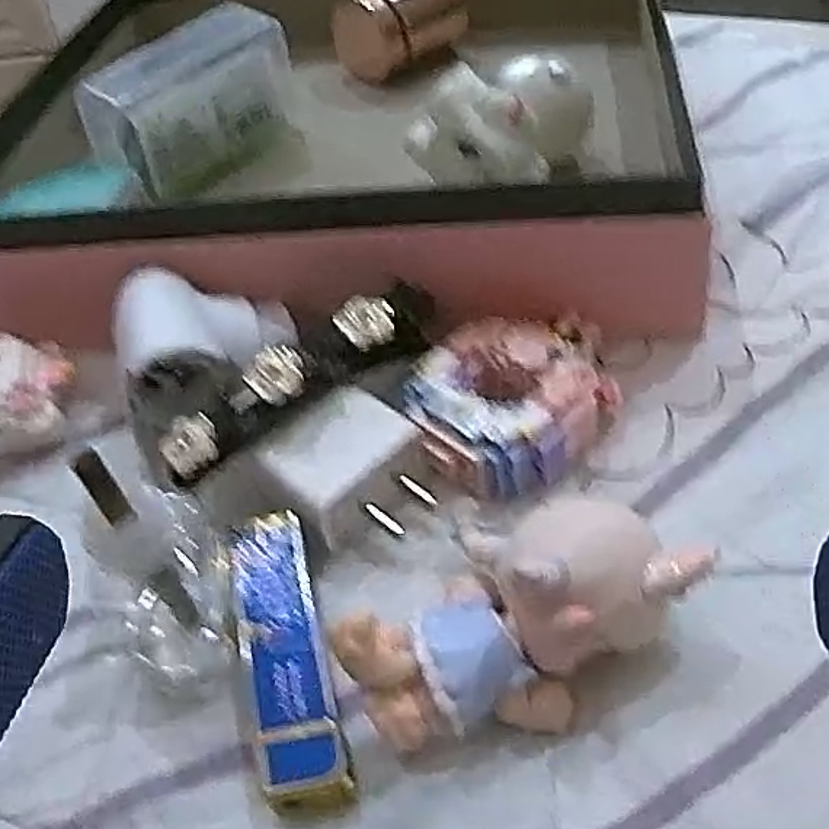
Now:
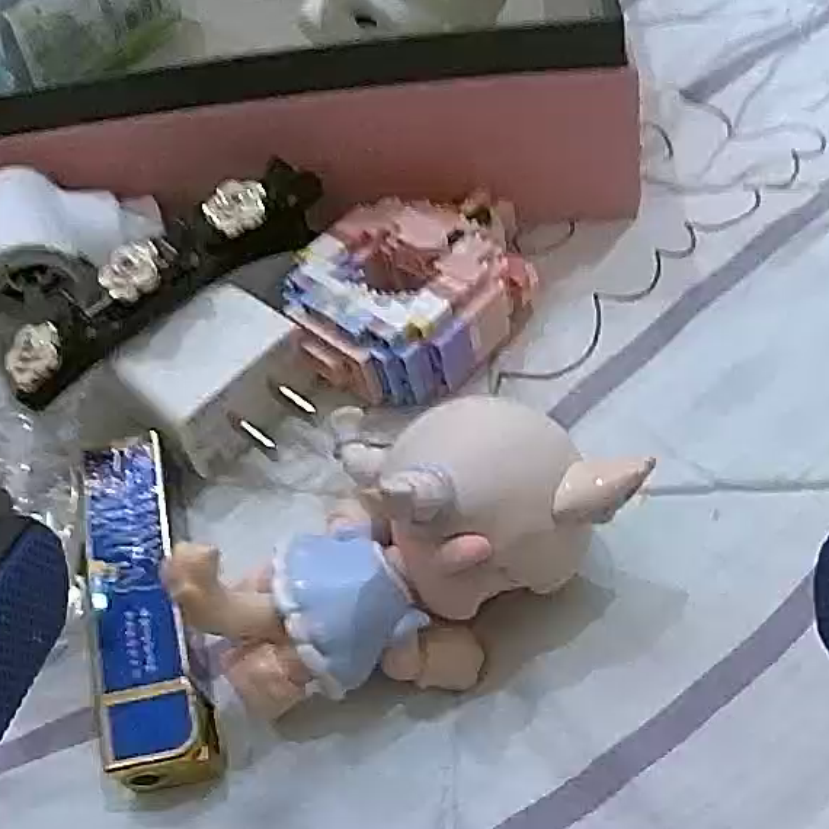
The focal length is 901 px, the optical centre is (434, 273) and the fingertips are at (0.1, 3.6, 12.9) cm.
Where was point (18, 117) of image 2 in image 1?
[160, 225]
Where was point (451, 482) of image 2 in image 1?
[566, 564]
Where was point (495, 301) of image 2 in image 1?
[587, 413]
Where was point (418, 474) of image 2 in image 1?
[541, 558]
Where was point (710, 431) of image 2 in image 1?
[762, 524]
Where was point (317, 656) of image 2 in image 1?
[448, 702]
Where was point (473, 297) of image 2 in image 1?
[569, 409]
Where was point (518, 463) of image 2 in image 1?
[616, 549]
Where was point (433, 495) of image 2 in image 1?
[553, 574]
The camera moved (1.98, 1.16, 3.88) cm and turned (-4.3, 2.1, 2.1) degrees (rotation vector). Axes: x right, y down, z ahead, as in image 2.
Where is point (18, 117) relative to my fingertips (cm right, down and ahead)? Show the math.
In image 1: (160, 225)
Lens distortion: too large to triangulate
Estimated depth ≈ 23.1 cm
Right of the camera ≈ -11.7 cm
Down from the camera ≈ -4.4 cm
Offset = (right, down, depth) - fingertips = (-11.7, -4.4, 23.1) - (0.1, 3.6, 12.9) = (-11.8, -8.0, 10.2) cm
Between the fingers? no
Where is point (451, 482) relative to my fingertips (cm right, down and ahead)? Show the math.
In image 1: (566, 564)
Lens distortion: too large to triangulate
Estimated depth ≈ 14.8 cm
Right of the camera = (x - centre x) * depth / focal length = (451 - 434) * 14.8 / 901 = 0.3 cm
Down from the camera = (y - centre y) * depth / focal length = (482 - 273) * 14.8 / 901 = 3.4 cm
Offset = (right, down, depth) - fingertips = (0.3, 3.4, 14.8) - (0.1, 3.6, 12.9) = (0.2, -0.2, 1.9) cm
Between the fingers? no
